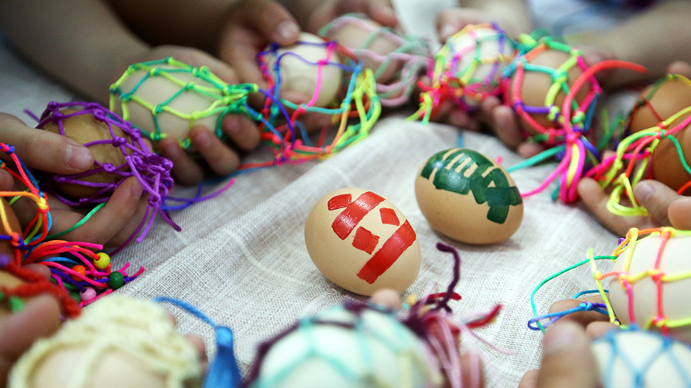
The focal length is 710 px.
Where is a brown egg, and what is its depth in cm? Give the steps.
Pixel: (362, 242)
Opposite edges: (311, 209), (415, 277)
Size in the image = √((415 − 311)² + (277 − 209)²) = 124 px
Physical size ≈ 5.0 cm
Distance from the camera = focal length × physical size / size in the image = 710 × 5.0 / 124 = 28.6 cm
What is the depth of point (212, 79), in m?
0.34
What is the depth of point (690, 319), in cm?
23.9
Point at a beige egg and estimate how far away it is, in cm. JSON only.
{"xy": [688, 291], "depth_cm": 24.1}
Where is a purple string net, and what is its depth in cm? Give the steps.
Pixel: (108, 162)
Opposite edges: (49, 104), (178, 228)
Size in the image = √((178 − 49)² + (228 − 104)²) = 179 px
Physical size ≈ 7.7 cm
Distance from the camera = focal length × physical size / size in the image = 710 × 7.7 / 179 = 30.5 cm
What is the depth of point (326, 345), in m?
0.20
